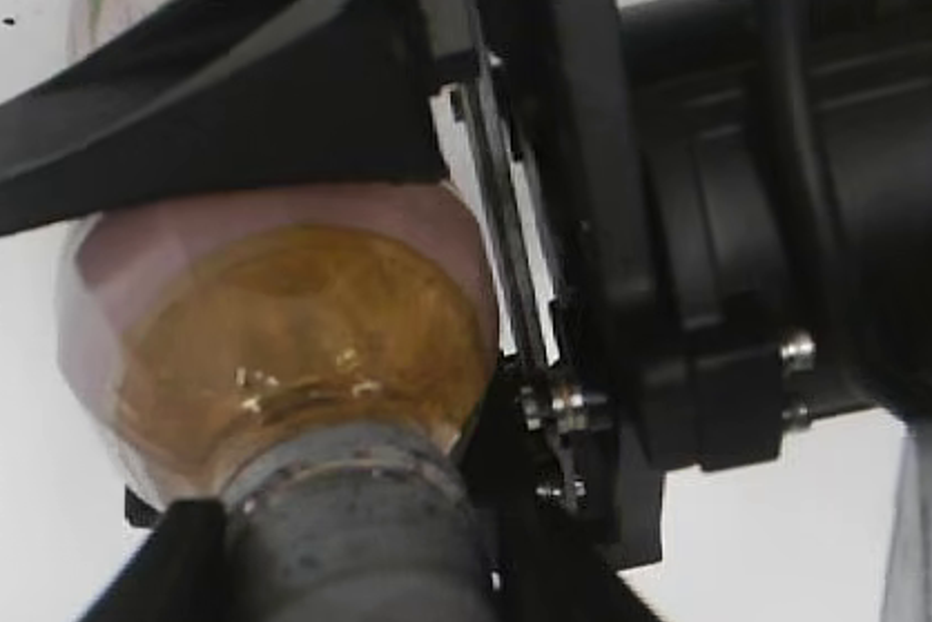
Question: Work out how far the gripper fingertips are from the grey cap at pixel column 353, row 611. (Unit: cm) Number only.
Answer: 1.4

